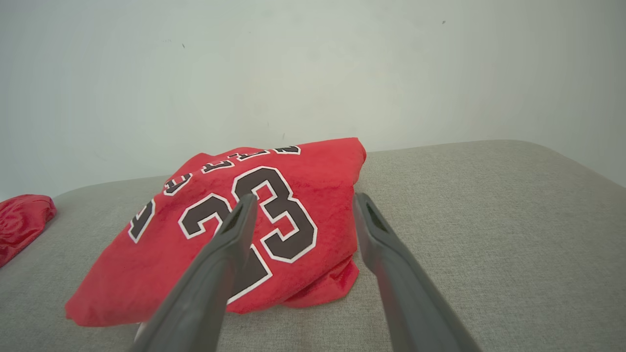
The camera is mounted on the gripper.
- Which one is less deep in the scene, the jersey located at (x=318, y=171) or the surface at (x=530, y=179)?
- The jersey located at (x=318, y=171)
- How far does the surface at (x=78, y=25) lie from the point of view of this shot (centimetres)?
- 54.3 centimeters
- What's the as-the-crow-flies distance from the surface at (x=530, y=179) to the jersey located at (x=318, y=171) (centimetres)?
- 29.2 centimeters
- Pick the farther one: the surface at (x=441, y=54) or the surface at (x=306, y=232).
- The surface at (x=441, y=54)
- Estimate how far from the lens the surface at (x=545, y=326) is. Measure in centimetres.
- 15.7 centimeters
- how about the surface at (x=228, y=166), is it farther than 40 centimeters from the camera
Write 1 for yes and 0 for no.
- 0
